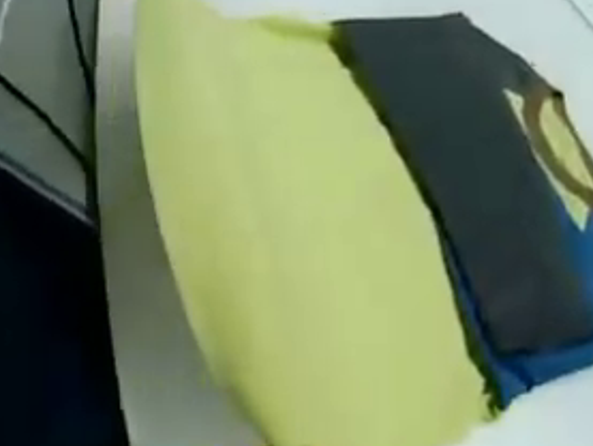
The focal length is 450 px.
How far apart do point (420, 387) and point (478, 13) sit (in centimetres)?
37.9

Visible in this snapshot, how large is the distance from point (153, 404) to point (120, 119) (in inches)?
8.29

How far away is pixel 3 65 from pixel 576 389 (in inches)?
17.45

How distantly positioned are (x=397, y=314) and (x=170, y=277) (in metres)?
0.139

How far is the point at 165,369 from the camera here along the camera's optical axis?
24.4cm

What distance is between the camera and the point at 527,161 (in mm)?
320

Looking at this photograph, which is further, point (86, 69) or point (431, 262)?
point (86, 69)

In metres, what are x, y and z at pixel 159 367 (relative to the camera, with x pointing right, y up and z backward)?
(-0.078, -0.083, -0.244)

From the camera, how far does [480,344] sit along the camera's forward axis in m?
0.259

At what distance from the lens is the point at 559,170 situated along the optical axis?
0.324 meters

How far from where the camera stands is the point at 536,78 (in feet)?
1.224

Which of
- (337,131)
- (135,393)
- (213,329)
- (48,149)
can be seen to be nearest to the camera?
(213,329)

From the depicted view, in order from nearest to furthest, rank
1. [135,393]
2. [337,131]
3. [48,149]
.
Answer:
[135,393], [48,149], [337,131]

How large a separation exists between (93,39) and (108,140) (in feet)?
0.472

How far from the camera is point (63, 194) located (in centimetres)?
27.6

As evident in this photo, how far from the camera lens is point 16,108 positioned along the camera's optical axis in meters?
0.250

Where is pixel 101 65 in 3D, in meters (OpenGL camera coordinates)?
(-0.167, 0.137, -0.351)

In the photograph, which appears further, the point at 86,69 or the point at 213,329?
the point at 86,69

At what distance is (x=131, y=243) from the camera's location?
0.913 feet

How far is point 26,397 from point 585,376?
378 mm

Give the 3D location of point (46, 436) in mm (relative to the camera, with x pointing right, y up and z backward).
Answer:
(-187, -159, -276)

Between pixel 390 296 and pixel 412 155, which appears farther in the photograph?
pixel 412 155

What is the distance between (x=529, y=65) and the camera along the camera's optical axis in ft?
1.252
